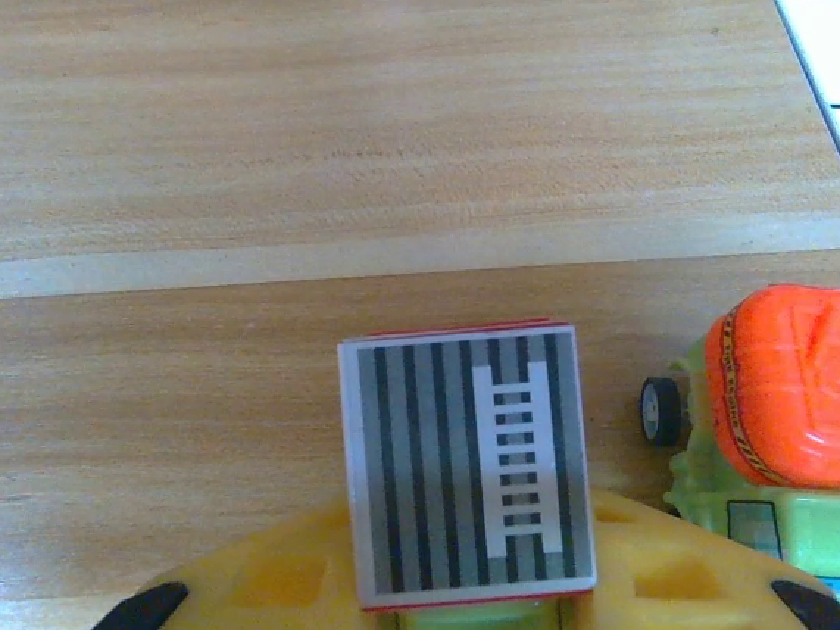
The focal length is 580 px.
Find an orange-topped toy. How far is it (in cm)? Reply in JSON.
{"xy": [814, 398], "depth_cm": 7.9}
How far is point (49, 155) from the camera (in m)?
0.144
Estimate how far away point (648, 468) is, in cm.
11.1
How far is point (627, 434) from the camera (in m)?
0.114
